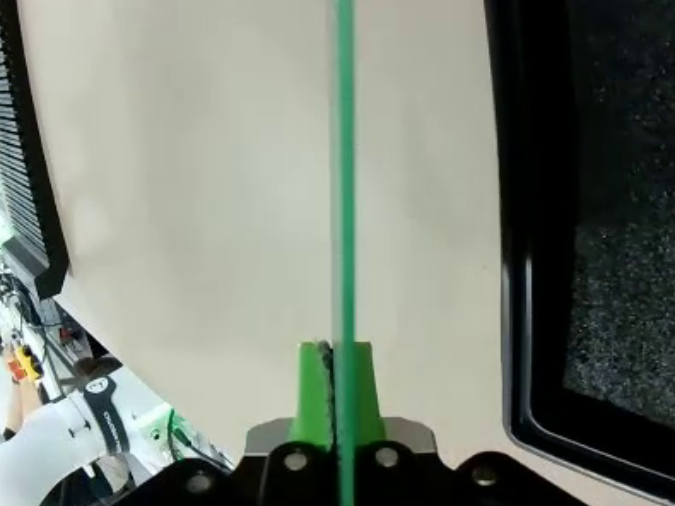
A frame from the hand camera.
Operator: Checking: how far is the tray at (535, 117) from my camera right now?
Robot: 0.160 meters
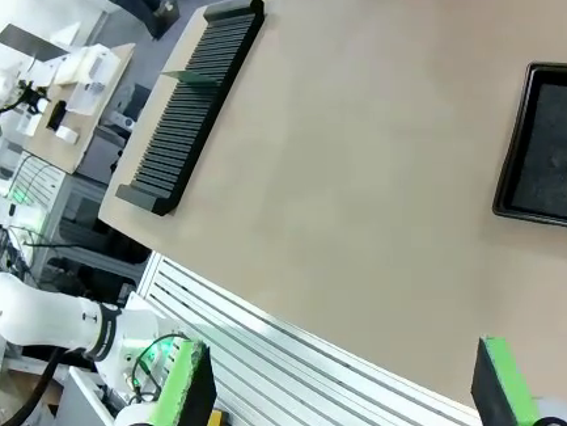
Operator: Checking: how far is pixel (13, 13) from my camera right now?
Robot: 4.249 meters
